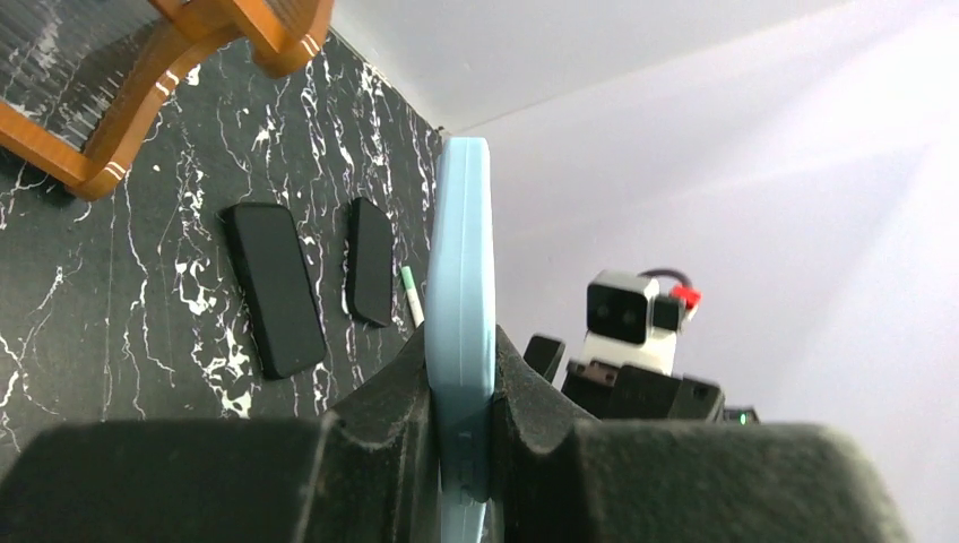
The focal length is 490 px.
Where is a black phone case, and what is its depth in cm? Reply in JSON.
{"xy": [261, 226], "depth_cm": 42.0}
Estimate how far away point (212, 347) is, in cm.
36.0
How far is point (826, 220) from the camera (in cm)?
69.5
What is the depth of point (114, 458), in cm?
3.3
